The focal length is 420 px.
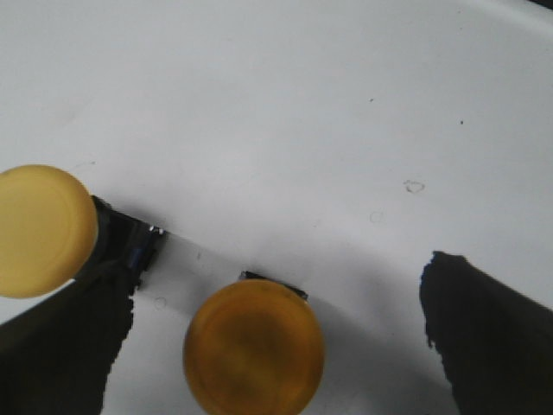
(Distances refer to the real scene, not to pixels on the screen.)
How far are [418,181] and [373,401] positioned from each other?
0.099m

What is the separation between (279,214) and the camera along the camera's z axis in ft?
0.649

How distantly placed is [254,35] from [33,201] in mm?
139

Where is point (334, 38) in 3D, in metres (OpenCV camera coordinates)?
(0.029, -0.077, 0.218)

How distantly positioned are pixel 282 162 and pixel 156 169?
6.0 centimetres

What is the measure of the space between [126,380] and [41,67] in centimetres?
15.6

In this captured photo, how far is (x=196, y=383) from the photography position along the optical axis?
0.368 feet

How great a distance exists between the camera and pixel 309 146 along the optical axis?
0.205m

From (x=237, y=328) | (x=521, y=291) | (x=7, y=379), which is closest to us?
(x=7, y=379)

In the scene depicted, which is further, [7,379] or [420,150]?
[420,150]

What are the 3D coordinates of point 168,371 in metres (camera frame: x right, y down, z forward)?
(-0.046, 0.078, 0.183)

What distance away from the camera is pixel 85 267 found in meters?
0.136

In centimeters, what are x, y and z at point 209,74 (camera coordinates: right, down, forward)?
(-3.4, -5.7, 21.4)

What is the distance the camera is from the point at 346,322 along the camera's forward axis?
18.8 centimetres

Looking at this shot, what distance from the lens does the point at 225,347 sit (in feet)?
0.372

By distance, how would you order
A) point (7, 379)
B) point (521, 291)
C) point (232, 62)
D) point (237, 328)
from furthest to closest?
point (232, 62) → point (521, 291) → point (237, 328) → point (7, 379)

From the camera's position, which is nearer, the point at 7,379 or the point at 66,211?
the point at 7,379

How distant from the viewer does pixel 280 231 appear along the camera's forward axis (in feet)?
0.644

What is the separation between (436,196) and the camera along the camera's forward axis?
20.0cm

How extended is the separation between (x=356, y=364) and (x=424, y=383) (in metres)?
0.030

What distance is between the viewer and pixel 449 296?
0.315 feet

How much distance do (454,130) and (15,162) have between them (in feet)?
0.691

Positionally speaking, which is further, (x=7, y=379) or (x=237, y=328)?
(x=237, y=328)
